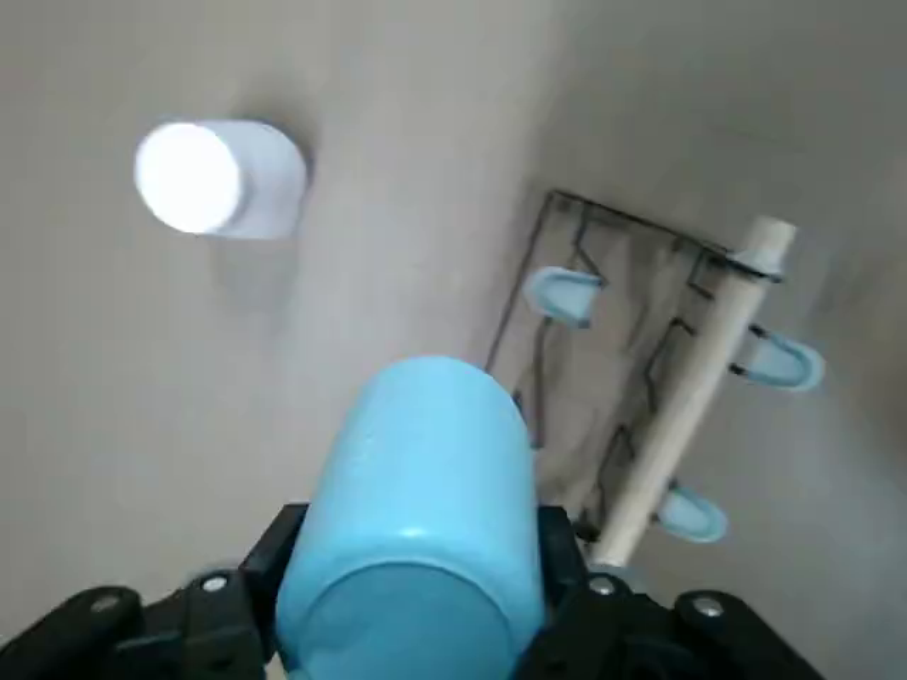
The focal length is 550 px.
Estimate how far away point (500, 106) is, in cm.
34.2
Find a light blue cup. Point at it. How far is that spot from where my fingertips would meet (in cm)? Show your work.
Where the fingertips would meet: pixel (426, 526), depth ≈ 15.6 cm
Light blue cup: pixel (414, 577), depth ≈ 10.6 cm
Forward = object depth - fingertip depth = 10.6 - 15.6 = -5.0 cm
Right of the fingertips ≈ 0.0 cm
Down from the fingertips ≈ -0.6 cm
Distance = sqrt(forward^2 + right^2 + down^2) = sqrt((-5.0)^2 + 0.0^2 + (-0.6)^2) = 5.0 cm
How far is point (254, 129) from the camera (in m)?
0.325
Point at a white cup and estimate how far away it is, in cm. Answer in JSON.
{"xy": [213, 177], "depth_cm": 28.8}
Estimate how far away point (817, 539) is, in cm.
40.7
